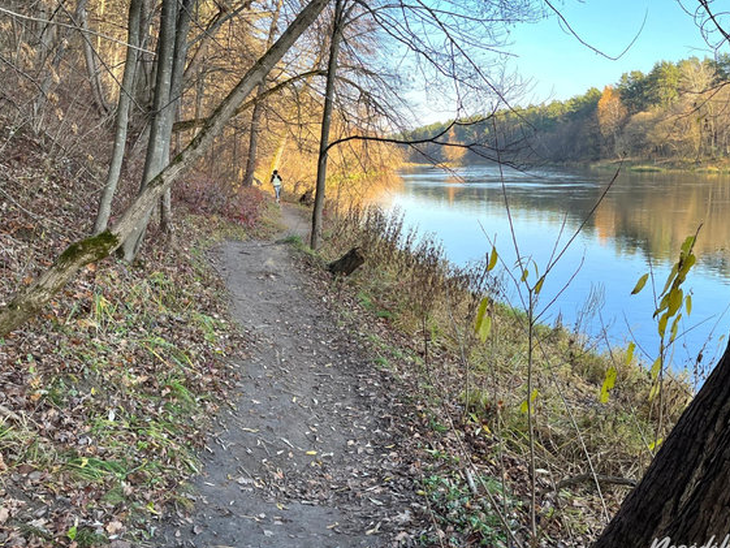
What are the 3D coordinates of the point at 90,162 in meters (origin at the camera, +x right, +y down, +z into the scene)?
(-4.53, -1.85, 9.42)

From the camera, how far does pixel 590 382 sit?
357 inches

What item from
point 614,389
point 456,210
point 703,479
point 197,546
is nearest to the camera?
point 703,479

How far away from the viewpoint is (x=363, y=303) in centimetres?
965

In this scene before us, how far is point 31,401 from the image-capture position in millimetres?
3842

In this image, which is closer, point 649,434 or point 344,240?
point 649,434

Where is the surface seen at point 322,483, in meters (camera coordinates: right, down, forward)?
(-0.34, 1.70, 4.50)

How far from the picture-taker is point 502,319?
10597 millimetres

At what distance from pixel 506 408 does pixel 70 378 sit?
4.29 m

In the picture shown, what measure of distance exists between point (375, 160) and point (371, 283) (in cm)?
463

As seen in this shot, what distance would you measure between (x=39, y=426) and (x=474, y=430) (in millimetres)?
3777

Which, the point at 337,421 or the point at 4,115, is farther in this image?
the point at 4,115

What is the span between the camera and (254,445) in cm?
485

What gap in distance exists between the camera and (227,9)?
8.67 m

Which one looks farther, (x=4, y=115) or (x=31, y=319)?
(x=4, y=115)

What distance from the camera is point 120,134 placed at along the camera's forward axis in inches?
261

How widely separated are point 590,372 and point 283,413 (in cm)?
597

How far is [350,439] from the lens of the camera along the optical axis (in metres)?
5.28

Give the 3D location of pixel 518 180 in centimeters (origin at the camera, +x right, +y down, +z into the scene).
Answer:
(1180, -719, 4211)

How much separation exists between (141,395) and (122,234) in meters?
1.44

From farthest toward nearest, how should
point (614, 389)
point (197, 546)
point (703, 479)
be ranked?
point (614, 389) > point (197, 546) > point (703, 479)

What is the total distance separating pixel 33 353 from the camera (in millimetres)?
4290

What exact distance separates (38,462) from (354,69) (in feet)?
33.7
